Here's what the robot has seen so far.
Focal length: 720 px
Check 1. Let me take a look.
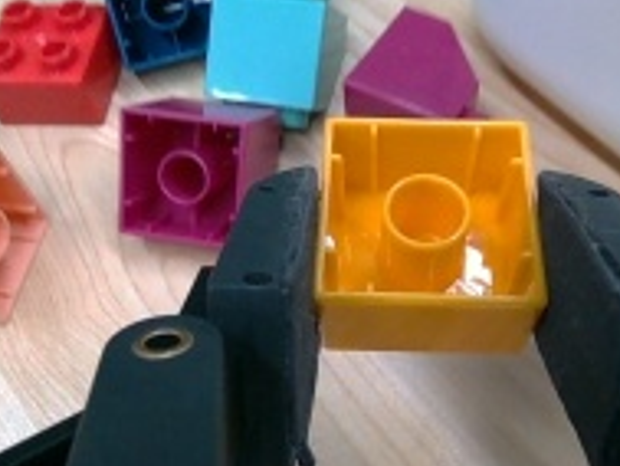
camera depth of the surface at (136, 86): 22.0 cm.
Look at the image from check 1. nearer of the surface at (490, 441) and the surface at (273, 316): The surface at (273, 316).
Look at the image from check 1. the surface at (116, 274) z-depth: 18.5 cm.
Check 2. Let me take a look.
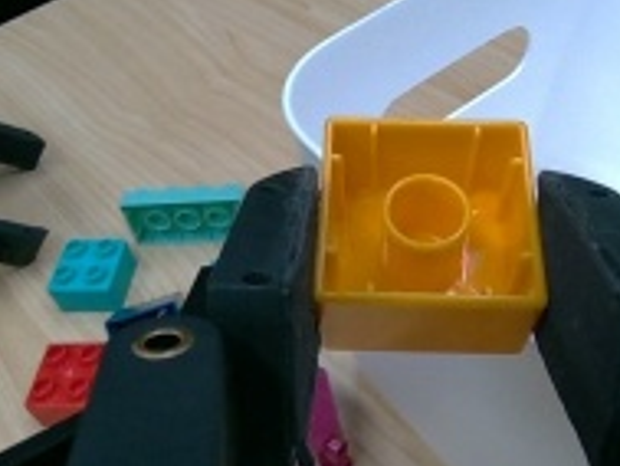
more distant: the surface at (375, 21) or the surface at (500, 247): The surface at (375, 21).
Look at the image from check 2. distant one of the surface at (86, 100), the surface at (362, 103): The surface at (86, 100).
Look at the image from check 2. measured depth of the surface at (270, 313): 7.6 cm.
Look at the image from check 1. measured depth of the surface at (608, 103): 16.6 cm.
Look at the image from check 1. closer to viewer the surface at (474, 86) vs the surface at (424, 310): The surface at (424, 310).
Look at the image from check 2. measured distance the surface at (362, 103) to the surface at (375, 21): 2.9 cm.
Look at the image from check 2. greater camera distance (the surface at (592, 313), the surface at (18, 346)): The surface at (18, 346).
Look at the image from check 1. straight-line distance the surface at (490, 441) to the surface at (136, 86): 14.4 cm.
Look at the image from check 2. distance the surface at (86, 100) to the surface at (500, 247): 42.4 cm.
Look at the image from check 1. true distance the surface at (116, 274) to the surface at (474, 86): 10.0 cm.
